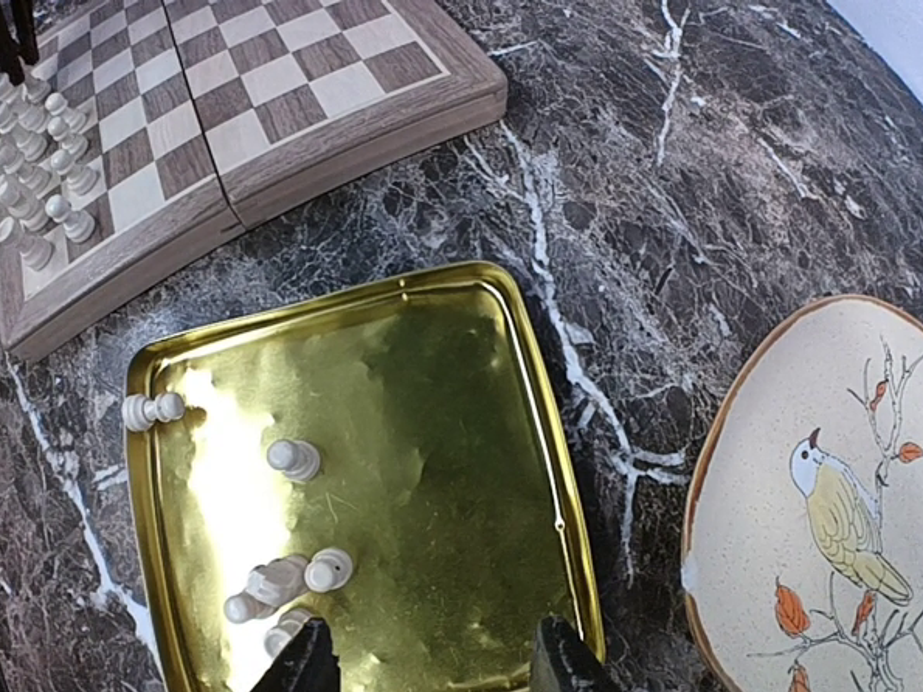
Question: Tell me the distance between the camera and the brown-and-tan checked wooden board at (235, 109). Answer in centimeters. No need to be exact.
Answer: 23 cm

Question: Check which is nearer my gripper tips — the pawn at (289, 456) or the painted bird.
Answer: The pawn

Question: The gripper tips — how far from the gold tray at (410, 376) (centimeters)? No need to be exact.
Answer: 13 cm

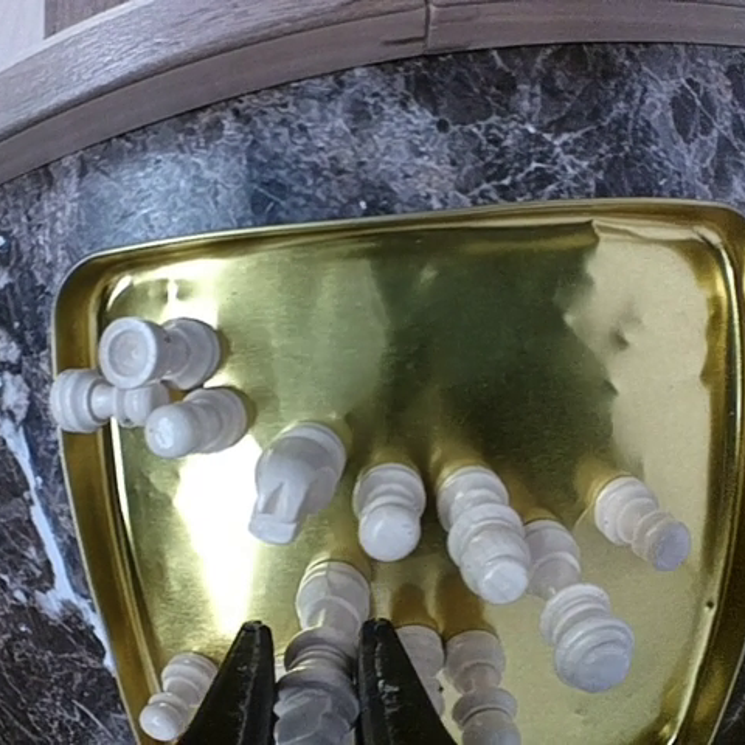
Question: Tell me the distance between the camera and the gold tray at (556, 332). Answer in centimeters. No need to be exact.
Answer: 11 cm

